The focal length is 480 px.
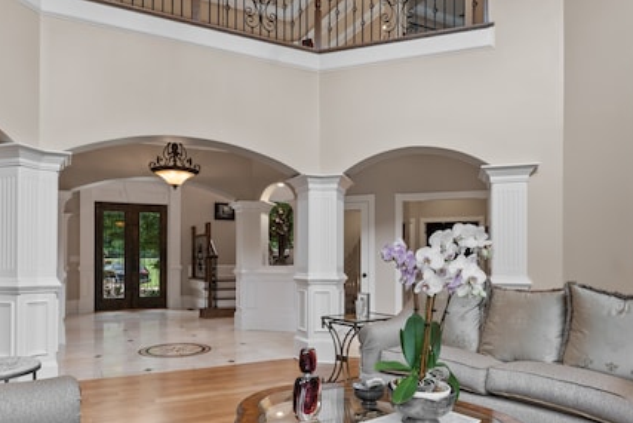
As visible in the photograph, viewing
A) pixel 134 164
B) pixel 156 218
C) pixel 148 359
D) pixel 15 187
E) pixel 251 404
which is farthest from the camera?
pixel 156 218

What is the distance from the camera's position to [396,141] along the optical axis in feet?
17.0

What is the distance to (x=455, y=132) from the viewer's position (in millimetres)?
5004

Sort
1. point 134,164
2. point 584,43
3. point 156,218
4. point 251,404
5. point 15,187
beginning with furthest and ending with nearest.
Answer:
point 156,218 > point 134,164 > point 584,43 > point 15,187 > point 251,404

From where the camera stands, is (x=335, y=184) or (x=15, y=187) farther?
(x=335, y=184)

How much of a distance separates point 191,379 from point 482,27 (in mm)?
4452

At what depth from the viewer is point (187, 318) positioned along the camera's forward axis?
8813 mm

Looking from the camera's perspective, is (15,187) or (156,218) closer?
(15,187)

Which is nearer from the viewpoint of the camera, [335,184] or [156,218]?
[335,184]

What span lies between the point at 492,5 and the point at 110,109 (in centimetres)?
382

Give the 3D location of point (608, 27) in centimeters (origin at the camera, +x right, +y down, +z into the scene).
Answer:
(244, -153, 429)

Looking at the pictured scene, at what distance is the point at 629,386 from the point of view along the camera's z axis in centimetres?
259

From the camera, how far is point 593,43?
14.5 feet

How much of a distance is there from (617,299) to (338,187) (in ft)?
9.96

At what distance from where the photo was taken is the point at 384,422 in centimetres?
178

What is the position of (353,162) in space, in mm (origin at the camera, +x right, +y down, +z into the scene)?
(392, -522, 5324)

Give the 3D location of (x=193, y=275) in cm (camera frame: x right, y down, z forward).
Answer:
(-281, 146, 1077)

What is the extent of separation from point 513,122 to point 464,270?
11.4 ft

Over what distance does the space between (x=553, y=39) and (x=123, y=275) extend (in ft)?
29.9

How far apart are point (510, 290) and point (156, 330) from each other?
5607 millimetres

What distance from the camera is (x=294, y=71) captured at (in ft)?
17.6

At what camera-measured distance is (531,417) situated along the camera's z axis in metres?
2.67

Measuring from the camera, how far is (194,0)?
4962 mm
